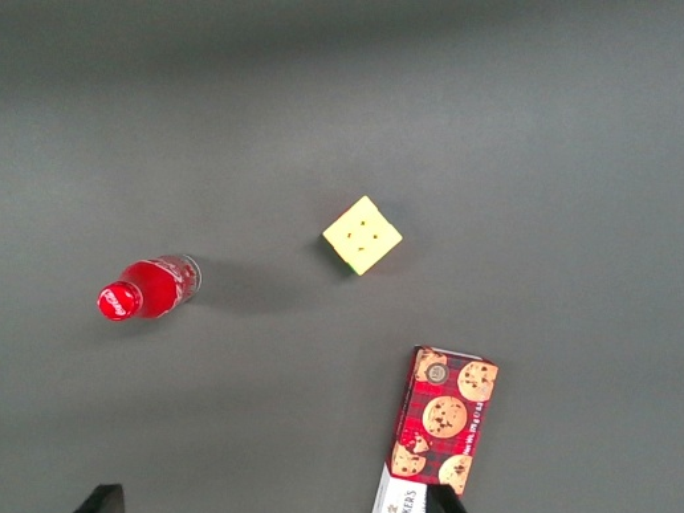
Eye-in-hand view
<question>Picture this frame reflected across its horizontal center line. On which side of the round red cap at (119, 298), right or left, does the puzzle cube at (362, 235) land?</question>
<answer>Right.</answer>
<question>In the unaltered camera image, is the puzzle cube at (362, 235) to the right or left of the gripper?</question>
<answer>Right.</answer>
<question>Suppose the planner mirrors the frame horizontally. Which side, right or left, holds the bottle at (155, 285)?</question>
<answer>Right.</answer>
